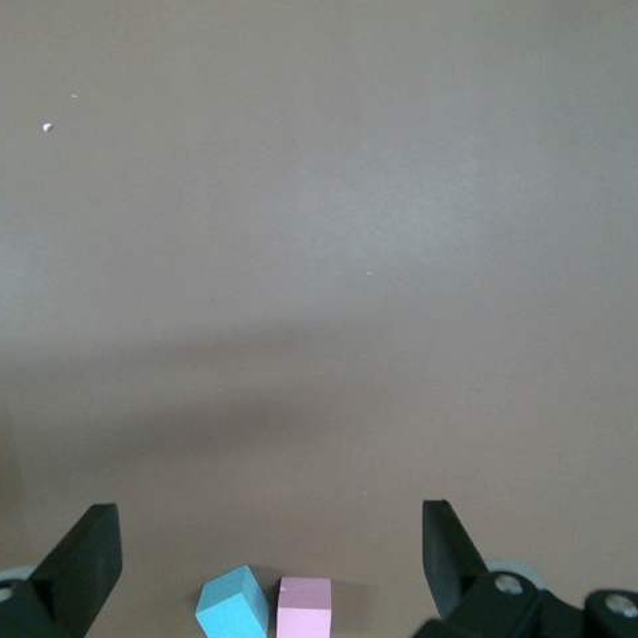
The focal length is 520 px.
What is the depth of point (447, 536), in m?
0.125
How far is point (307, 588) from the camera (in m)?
0.599
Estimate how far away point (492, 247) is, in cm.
56.8
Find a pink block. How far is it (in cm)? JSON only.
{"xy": [305, 610], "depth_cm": 56.6}
